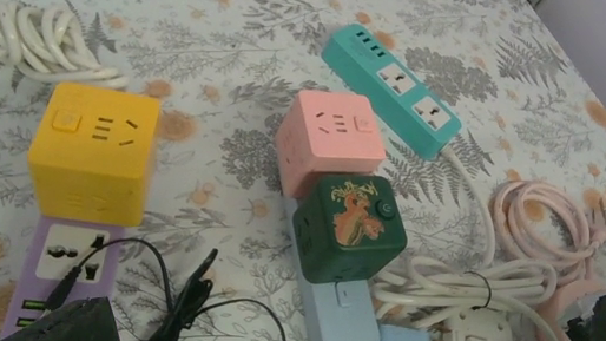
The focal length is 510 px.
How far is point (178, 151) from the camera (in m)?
0.404
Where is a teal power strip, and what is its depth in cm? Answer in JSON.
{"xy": [392, 84], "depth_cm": 51.1}
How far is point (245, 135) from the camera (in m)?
0.440
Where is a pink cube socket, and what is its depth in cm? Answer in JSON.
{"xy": [329, 137], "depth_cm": 35.9}
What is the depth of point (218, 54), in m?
0.483
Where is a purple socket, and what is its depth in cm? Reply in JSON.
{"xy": [63, 266], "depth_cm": 29.3}
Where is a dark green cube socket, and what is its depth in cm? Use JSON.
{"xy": [348, 227], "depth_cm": 32.2}
